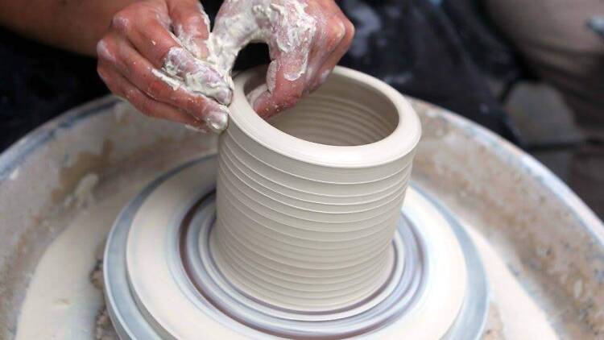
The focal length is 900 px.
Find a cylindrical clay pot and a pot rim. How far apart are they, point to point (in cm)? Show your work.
Cylindrical clay pot: at (313, 192), depth ≈ 57.9 cm
Pot rim: at (324, 151), depth ≈ 57.8 cm
Gap in the image plane ≈ 2.7 cm
Depth gap = 57.9 - 57.8 = 0.1 cm
Straight-line distance = √(gap in the image plane² + depth gap²) = √(2.7² + 0.1²) = 2.7 cm
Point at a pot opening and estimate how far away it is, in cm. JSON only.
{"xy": [339, 114], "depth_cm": 69.1}
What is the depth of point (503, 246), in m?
0.796
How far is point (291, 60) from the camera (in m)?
0.611
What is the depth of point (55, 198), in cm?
74.5
